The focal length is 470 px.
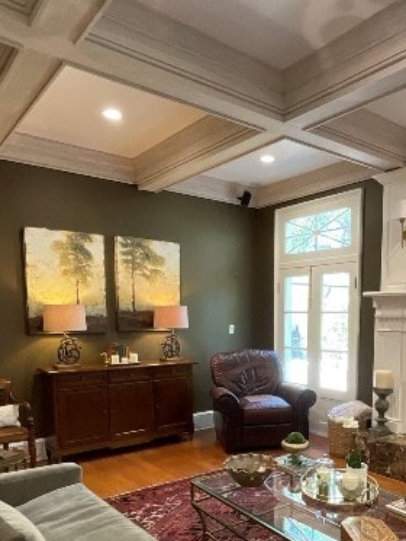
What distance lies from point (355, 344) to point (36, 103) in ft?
11.3

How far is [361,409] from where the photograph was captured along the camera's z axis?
4162mm

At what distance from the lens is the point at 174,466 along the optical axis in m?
3.98

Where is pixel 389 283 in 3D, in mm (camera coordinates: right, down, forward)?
(1746, 138, 4236)

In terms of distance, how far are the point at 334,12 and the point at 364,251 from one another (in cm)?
258

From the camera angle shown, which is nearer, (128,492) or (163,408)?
(128,492)

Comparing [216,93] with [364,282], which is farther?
[364,282]

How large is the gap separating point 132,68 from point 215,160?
151 cm

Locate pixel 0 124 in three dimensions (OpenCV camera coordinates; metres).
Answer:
(-1.33, -0.93, 3.62)

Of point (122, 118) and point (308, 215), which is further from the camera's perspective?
point (308, 215)

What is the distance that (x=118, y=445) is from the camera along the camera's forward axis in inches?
174

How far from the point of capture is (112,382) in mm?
4437

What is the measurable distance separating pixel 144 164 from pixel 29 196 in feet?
3.63

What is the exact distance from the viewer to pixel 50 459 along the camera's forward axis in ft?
14.2

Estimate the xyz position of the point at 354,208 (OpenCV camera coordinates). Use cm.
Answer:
(158, -60, 487)

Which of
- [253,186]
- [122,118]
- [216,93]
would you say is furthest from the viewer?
[253,186]

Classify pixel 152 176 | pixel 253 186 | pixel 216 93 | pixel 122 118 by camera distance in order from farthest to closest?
pixel 253 186 → pixel 152 176 → pixel 122 118 → pixel 216 93

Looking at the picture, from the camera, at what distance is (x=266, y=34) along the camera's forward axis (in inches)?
111

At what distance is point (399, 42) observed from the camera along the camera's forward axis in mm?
2491

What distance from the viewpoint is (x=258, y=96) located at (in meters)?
3.10

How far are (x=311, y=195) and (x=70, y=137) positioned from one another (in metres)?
2.50

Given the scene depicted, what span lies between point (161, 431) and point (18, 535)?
336cm

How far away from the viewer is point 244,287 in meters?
6.00
